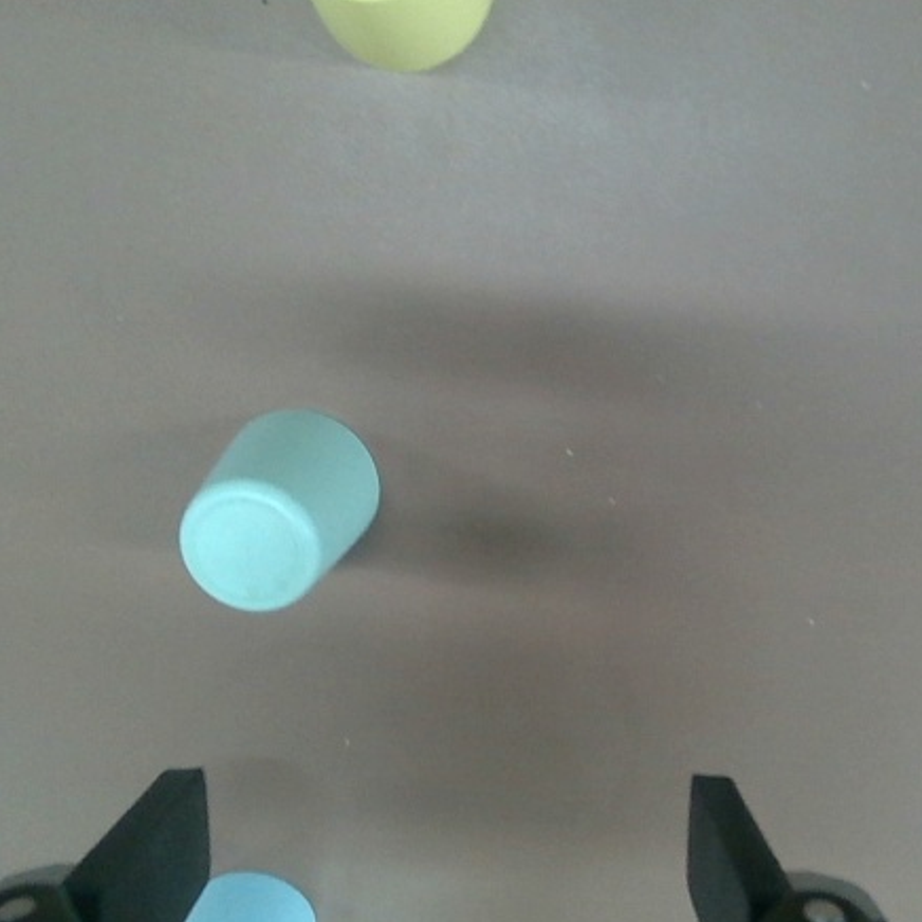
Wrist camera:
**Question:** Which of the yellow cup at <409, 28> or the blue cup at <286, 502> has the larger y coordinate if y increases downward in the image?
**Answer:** The blue cup

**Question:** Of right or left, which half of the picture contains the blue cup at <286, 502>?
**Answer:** Left

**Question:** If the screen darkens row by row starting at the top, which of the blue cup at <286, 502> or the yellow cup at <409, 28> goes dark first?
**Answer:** The yellow cup

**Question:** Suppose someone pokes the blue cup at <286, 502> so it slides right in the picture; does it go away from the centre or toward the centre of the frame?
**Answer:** Toward the centre

